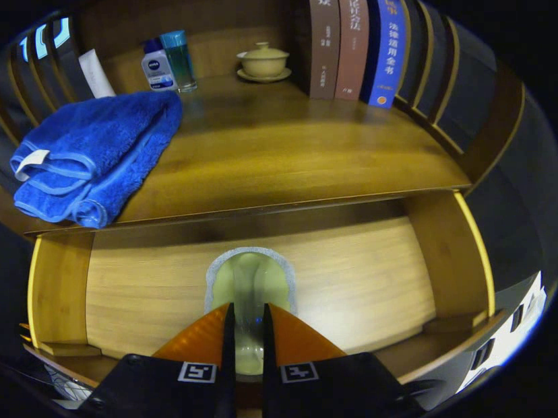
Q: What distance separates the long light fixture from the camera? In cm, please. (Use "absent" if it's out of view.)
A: absent
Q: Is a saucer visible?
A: yep
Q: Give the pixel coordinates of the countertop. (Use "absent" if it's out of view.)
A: [287, 149]
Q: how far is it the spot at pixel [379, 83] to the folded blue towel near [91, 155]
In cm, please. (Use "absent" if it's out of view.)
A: 33.9
